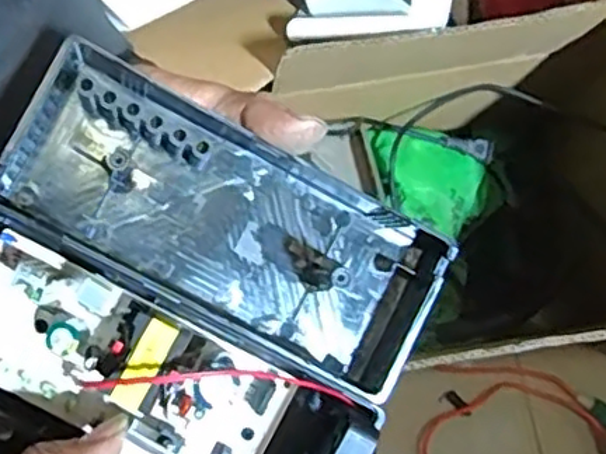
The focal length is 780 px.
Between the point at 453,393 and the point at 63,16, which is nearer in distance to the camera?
the point at 63,16

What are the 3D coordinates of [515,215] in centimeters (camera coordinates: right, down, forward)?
(22.1, -1.3, 83.4)

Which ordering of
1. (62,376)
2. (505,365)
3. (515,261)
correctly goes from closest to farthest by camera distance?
(62,376) → (515,261) → (505,365)

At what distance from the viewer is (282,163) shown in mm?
337

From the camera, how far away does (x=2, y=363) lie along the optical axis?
0.312 m

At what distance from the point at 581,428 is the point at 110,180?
2.339ft

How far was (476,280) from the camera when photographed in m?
0.818

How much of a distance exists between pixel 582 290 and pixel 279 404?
0.538 m

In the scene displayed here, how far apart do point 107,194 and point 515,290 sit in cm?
57.1

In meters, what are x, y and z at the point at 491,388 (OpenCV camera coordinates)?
(0.205, 0.177, 0.872)

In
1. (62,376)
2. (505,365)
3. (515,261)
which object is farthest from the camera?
(505,365)

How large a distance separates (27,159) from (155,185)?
0.053 m

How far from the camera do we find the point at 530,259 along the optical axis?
813 millimetres

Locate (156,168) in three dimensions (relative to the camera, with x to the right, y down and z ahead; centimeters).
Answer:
(-6.2, -2.5, 32.6)

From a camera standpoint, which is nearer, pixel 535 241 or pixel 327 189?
pixel 327 189

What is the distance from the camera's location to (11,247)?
31.2 centimetres

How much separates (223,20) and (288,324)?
35.5 centimetres

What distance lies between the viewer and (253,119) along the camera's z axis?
12.18 inches

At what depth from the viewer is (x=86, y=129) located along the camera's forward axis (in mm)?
321

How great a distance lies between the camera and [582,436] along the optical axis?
2.866 ft

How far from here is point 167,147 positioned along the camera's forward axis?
1.074 feet

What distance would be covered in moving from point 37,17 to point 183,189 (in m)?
0.101
